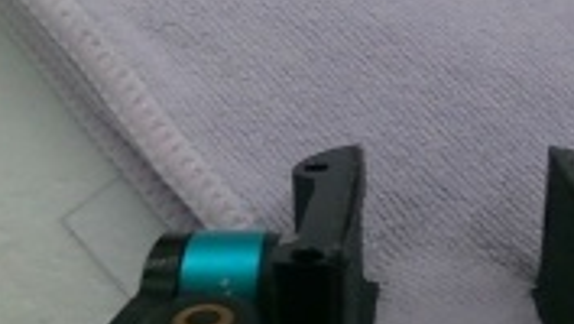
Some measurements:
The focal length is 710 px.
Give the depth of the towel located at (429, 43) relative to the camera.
0.129 meters
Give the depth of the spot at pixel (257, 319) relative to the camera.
0.071 meters
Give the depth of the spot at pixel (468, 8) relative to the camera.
0.136 meters
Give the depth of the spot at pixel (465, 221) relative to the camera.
0.101 meters
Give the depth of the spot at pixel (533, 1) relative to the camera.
0.139 meters
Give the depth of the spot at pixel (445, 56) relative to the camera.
0.127 meters
